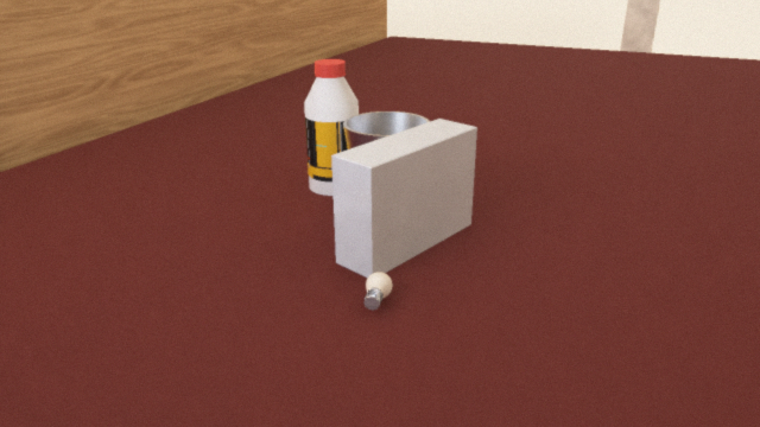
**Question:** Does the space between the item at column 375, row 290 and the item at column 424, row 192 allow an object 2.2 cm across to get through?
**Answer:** No

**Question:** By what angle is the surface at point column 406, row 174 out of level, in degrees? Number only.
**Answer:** 90

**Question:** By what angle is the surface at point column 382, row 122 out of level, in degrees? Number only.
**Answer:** 81

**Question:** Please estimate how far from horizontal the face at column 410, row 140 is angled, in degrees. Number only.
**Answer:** 0

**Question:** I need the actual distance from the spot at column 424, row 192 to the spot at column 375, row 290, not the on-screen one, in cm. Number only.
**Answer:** 10.0

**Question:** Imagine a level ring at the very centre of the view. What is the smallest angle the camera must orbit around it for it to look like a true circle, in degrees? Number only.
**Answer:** 65

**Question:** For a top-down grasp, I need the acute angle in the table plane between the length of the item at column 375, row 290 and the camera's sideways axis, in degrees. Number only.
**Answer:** 78

